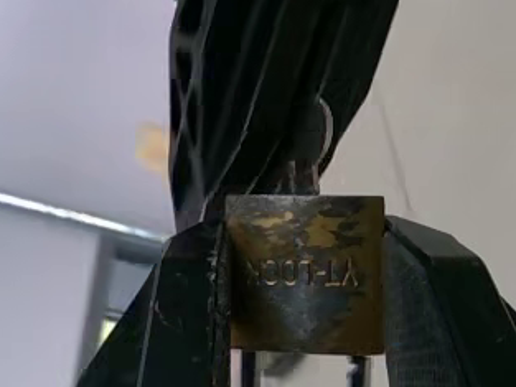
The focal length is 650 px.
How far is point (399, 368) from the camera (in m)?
0.086
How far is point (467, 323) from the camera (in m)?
0.067
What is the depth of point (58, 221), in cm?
95.3
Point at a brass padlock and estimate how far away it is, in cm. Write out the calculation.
Location: (309, 279)
Edge pixels: (304, 196), (304, 353)
Size in pixels = 353 - 196 = 157 px
Actual size ≈ 2.3 cm
Distance = focal length · actual size / size in pixels = 650 · 2.3 / 157 = 9.5 cm
